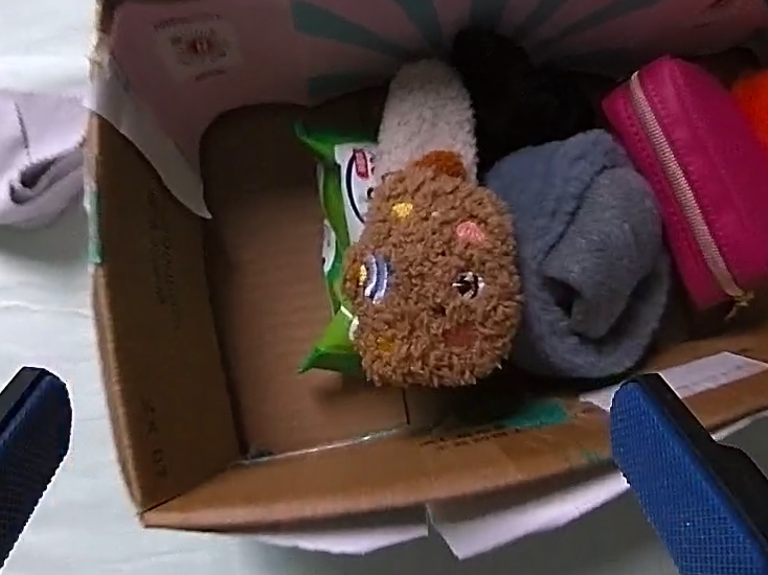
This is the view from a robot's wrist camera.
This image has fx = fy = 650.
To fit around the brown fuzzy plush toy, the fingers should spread 0.046 m.
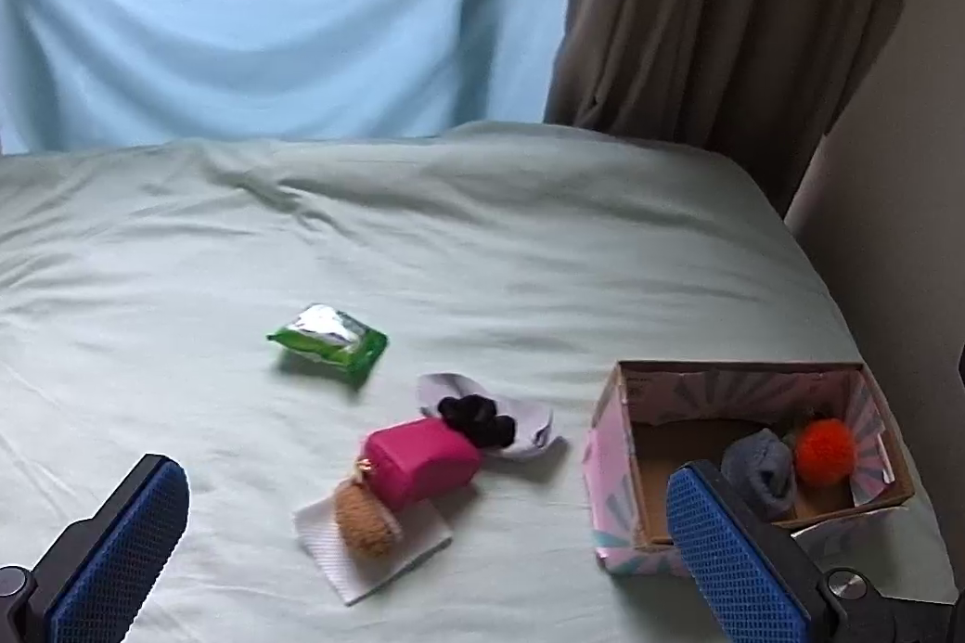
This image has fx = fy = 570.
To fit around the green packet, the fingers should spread 0.057 m.
